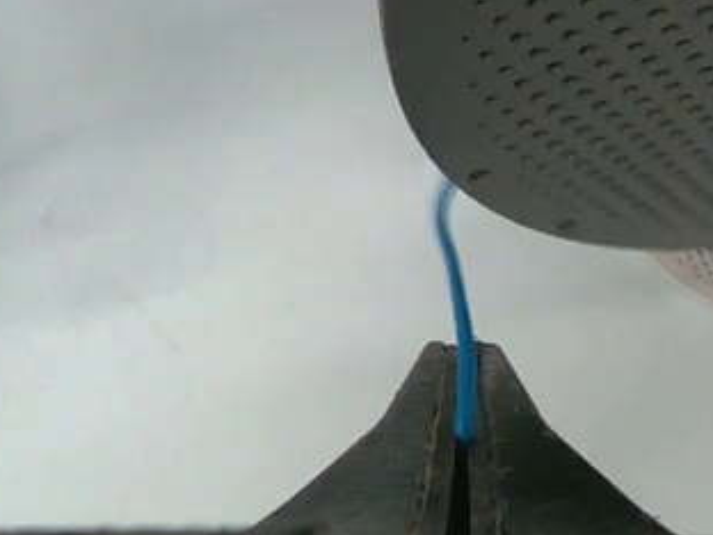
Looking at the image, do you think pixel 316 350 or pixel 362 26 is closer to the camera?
pixel 316 350

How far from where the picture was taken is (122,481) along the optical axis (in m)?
0.360

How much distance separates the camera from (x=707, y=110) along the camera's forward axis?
0.142 metres

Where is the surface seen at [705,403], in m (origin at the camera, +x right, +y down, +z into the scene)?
(0.128, 0.050, 0.349)

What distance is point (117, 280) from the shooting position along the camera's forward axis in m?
0.402

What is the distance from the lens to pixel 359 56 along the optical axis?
1.477ft

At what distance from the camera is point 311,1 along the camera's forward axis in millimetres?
471

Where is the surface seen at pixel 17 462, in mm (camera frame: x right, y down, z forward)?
(-120, 70, 368)

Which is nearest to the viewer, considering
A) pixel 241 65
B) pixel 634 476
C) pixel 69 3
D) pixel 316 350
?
pixel 634 476

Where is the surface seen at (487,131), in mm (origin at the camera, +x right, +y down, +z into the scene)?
(19, -19, 138)

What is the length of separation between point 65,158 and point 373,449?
0.364m

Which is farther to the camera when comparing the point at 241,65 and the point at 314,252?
the point at 241,65

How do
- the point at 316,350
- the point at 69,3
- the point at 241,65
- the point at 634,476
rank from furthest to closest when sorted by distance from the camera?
the point at 69,3 → the point at 241,65 → the point at 316,350 → the point at 634,476

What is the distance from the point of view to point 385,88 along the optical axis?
44.0 centimetres

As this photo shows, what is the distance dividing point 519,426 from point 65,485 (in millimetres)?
289

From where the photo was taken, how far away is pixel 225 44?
46.1 centimetres

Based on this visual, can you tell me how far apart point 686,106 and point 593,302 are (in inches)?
9.58

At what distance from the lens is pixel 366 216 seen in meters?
0.405

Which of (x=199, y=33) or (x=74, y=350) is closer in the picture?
(x=74, y=350)

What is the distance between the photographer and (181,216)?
41.4cm

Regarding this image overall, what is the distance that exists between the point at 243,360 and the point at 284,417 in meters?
0.029

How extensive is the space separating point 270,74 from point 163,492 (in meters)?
0.193

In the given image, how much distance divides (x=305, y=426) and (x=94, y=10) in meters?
0.239
